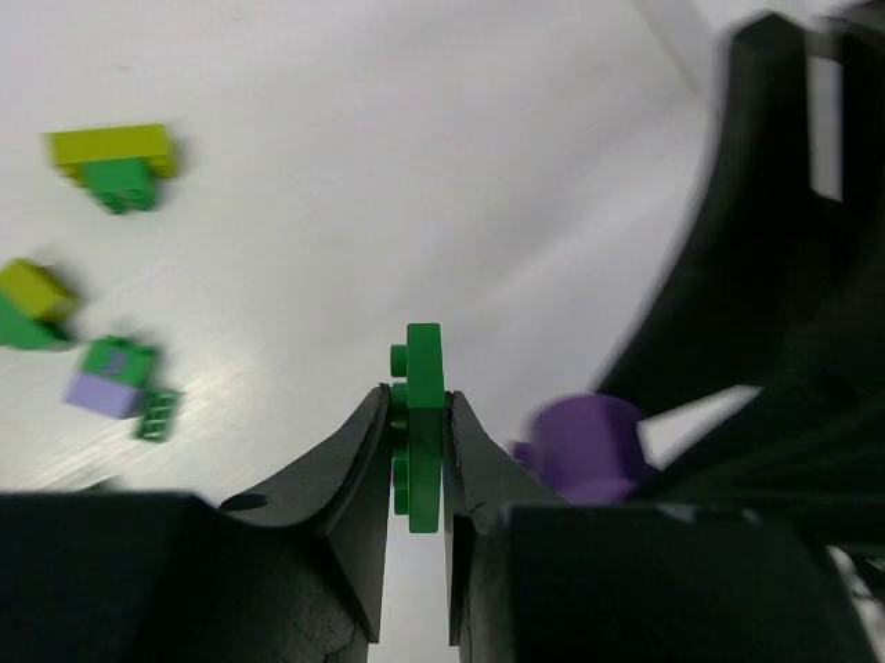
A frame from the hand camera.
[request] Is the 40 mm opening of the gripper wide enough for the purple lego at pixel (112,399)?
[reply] Yep
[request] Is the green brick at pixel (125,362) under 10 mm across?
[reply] Nope
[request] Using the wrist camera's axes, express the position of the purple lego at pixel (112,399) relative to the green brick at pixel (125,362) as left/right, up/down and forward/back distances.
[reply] 5 mm to the left, 21 mm down and 3 mm back
